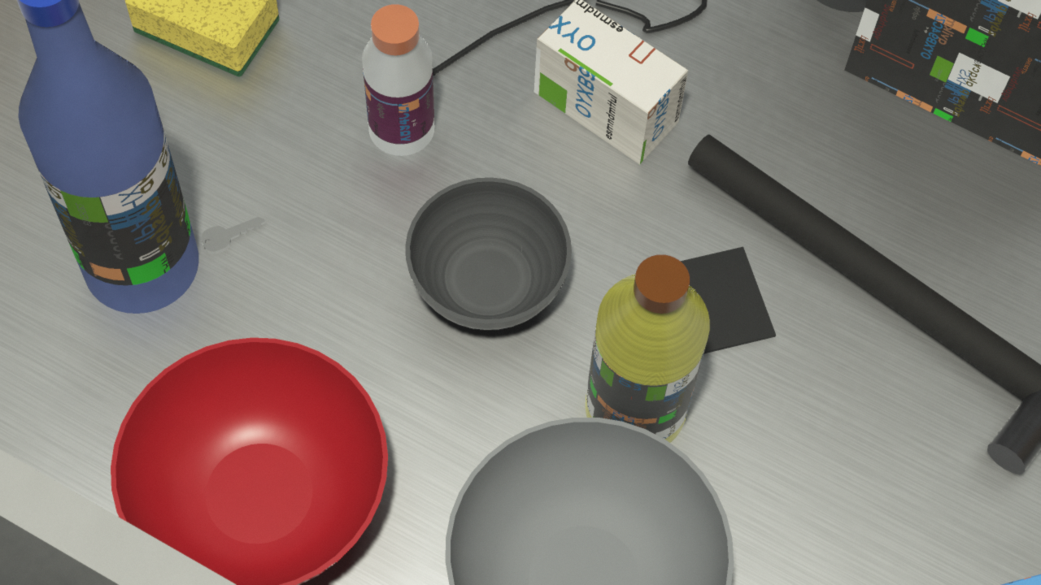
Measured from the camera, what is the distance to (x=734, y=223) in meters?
1.192

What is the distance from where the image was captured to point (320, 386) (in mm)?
1094

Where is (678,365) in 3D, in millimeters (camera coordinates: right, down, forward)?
(90, 41, 1005)

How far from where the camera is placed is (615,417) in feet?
3.524

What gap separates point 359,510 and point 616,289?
0.676 feet

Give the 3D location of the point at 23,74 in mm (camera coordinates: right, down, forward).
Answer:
(-346, -152, 1232)

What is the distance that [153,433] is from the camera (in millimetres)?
1078

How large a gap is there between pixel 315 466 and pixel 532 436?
0.464 feet

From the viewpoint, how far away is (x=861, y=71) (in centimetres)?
124.1

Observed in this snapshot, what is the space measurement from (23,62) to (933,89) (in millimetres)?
631

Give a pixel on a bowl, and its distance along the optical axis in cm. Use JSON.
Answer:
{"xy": [488, 253], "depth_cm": 117.2}

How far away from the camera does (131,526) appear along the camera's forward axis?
0.618m

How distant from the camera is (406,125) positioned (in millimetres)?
1176

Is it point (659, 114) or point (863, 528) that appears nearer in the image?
point (863, 528)

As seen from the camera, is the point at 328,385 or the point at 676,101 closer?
the point at 328,385

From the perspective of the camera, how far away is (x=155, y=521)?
1061 millimetres

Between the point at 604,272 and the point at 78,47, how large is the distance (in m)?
0.393
